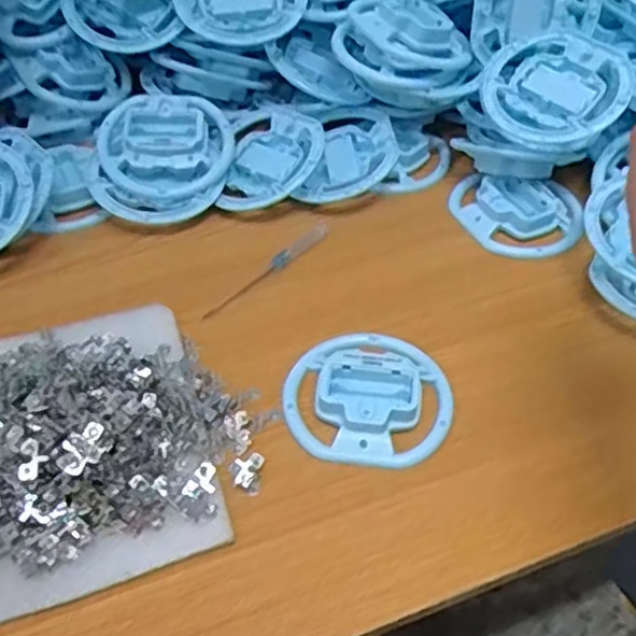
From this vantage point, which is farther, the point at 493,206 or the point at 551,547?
the point at 493,206

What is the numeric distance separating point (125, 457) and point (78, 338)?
0.354ft

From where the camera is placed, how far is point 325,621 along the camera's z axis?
379 mm

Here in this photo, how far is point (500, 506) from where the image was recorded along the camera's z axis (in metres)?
0.423

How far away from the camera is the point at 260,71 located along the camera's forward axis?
66.4 cm

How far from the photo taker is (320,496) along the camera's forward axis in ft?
1.397

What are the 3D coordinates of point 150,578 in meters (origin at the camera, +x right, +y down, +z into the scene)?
(-0.088, 0.137, 0.391)

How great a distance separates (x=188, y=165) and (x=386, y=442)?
0.286m

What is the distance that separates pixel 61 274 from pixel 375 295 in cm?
23.5

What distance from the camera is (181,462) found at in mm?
425

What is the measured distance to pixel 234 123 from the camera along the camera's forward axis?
2.059ft

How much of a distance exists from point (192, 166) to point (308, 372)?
21.6cm

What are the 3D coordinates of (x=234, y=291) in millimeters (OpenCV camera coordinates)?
(-61, -19, 540)

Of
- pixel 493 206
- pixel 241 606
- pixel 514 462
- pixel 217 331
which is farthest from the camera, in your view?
pixel 493 206

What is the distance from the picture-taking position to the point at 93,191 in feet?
1.933

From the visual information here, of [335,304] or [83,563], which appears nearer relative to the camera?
[83,563]

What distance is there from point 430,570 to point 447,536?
0.022 metres

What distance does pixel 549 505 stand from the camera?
424mm

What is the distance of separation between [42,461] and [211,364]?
13.1 cm

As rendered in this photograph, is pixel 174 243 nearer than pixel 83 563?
No

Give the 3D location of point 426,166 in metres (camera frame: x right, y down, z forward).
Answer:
(0.093, -0.129, 0.640)

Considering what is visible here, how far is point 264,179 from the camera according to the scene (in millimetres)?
616

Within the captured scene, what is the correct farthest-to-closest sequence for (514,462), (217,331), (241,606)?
1. (217,331)
2. (514,462)
3. (241,606)
